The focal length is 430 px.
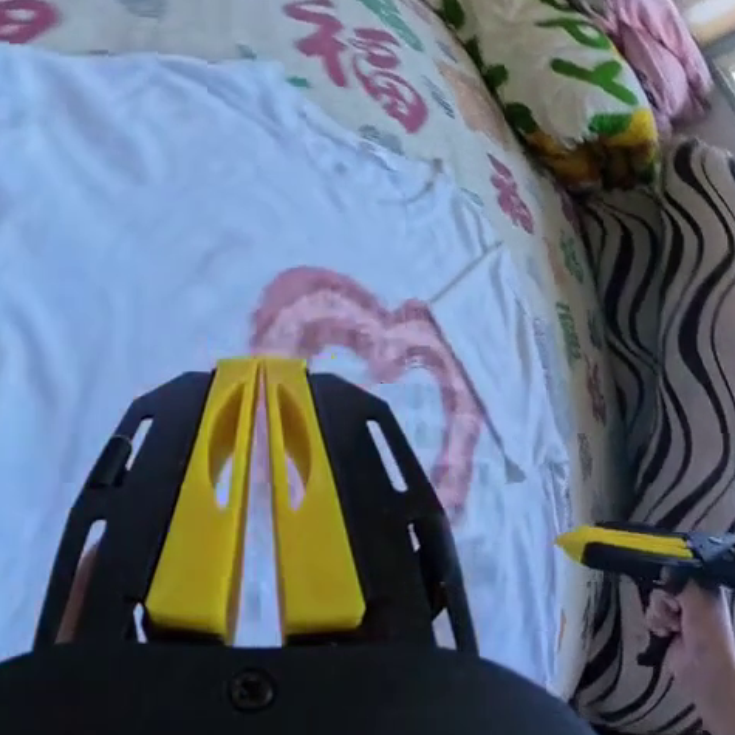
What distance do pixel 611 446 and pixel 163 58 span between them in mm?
927

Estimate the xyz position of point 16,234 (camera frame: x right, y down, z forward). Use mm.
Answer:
(-187, -73, 177)

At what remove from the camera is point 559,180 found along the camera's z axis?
3.099ft

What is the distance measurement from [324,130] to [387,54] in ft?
0.882

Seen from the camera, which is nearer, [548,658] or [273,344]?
[273,344]

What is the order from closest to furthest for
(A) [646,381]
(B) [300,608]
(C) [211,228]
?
(B) [300,608] → (C) [211,228] → (A) [646,381]

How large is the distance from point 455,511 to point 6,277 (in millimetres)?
377

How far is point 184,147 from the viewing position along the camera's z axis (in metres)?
0.260

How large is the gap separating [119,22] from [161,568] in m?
0.396

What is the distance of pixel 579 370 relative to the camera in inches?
28.61

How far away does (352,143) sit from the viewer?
0.390 metres

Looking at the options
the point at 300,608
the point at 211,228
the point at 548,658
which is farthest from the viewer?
the point at 548,658

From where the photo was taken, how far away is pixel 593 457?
27.77 inches

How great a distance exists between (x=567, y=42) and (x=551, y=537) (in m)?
0.920

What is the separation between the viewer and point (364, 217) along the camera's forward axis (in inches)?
14.73

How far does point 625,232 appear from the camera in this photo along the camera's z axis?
0.894m

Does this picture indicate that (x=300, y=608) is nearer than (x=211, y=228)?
Yes

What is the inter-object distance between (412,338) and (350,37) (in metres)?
0.403

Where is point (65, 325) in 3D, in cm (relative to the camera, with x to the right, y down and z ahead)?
(-15.7, -2.2, 19.1)

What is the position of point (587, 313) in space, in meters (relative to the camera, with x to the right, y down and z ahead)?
(0.453, -0.104, 0.845)

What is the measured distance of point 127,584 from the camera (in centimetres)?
5.8

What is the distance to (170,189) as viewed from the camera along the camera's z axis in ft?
0.812

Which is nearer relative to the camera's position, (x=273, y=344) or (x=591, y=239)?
(x=273, y=344)
